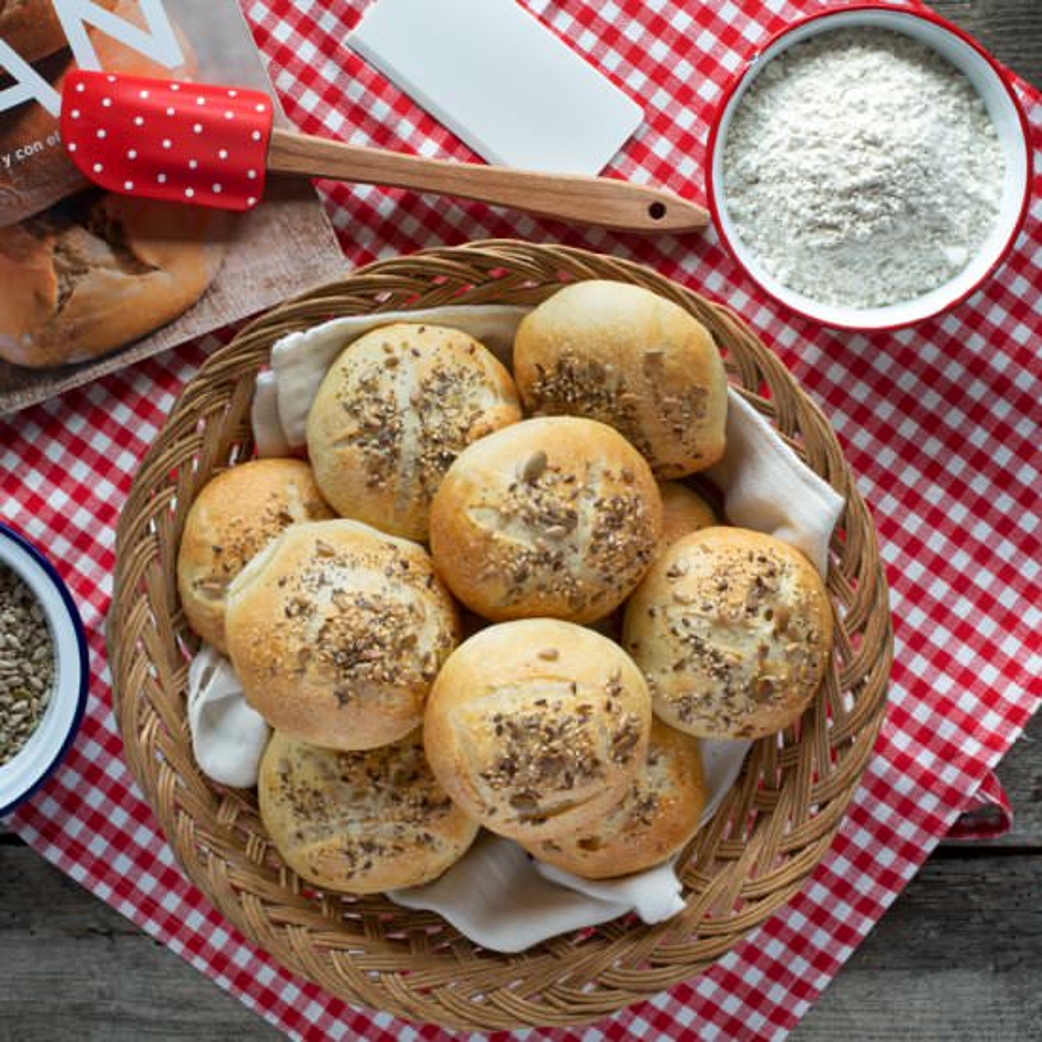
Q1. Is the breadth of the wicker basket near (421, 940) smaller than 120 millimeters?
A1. No

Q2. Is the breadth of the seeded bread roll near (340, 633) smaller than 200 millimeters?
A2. Yes

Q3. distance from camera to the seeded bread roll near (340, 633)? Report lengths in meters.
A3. I'd say 0.676 meters.

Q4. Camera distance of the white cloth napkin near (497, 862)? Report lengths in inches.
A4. It's roughly 29.4 inches from the lens.

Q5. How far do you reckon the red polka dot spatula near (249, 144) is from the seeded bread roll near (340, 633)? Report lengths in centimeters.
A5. Just about 22.4 centimeters.

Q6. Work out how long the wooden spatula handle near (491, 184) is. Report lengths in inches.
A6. 7.2 inches.

